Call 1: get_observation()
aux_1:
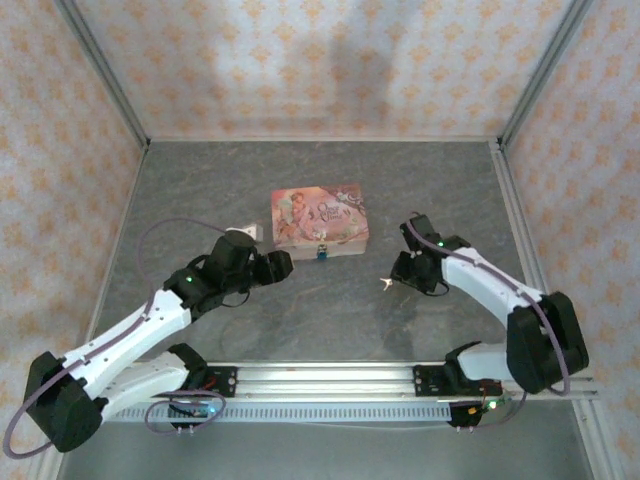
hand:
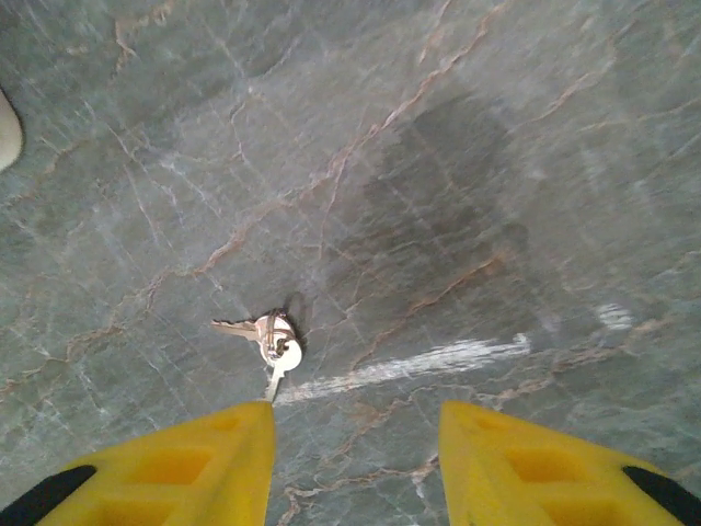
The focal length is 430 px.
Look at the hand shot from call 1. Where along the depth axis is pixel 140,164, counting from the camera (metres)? 0.135
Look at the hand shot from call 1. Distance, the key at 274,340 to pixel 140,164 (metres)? 0.070
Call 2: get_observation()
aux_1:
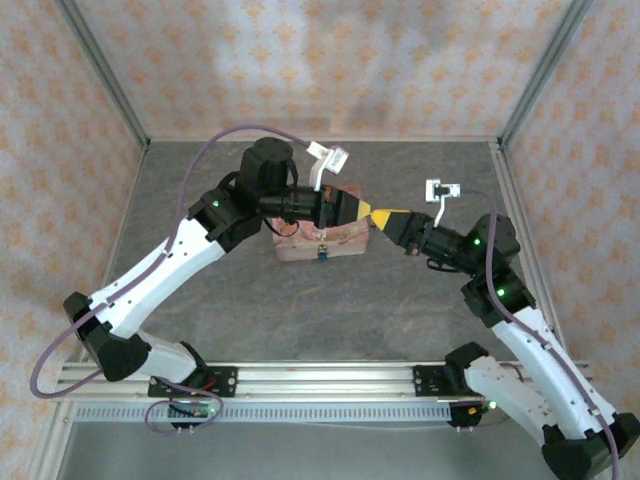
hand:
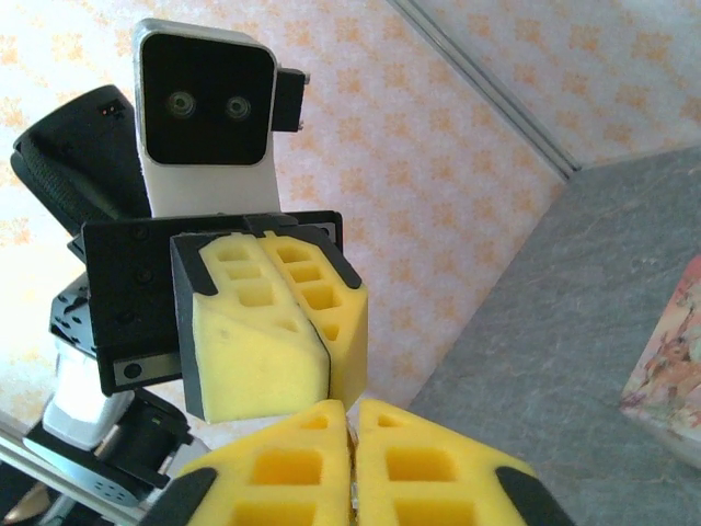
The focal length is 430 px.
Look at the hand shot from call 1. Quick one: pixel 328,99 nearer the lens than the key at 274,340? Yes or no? yes
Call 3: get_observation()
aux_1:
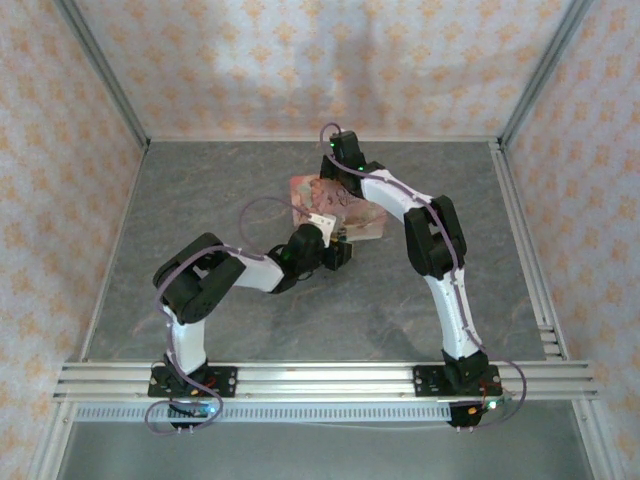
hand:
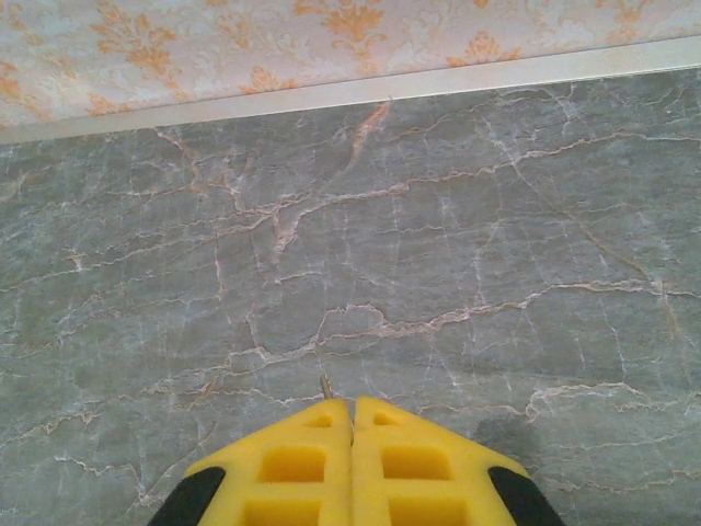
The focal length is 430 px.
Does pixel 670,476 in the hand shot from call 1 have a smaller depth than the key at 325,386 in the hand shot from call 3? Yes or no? yes
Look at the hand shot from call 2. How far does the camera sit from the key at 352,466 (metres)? 0.069
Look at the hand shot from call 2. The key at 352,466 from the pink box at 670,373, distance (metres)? 0.394
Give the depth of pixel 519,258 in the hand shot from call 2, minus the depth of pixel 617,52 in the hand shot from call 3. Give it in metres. 0.605
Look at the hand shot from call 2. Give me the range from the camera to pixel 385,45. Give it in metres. 0.818
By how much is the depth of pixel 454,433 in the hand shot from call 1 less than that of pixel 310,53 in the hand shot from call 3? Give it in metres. 0.183
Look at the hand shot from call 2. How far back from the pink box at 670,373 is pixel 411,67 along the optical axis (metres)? 0.478
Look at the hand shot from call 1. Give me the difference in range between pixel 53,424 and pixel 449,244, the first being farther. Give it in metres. 0.052
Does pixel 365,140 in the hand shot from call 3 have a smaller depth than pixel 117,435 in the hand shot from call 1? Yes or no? no
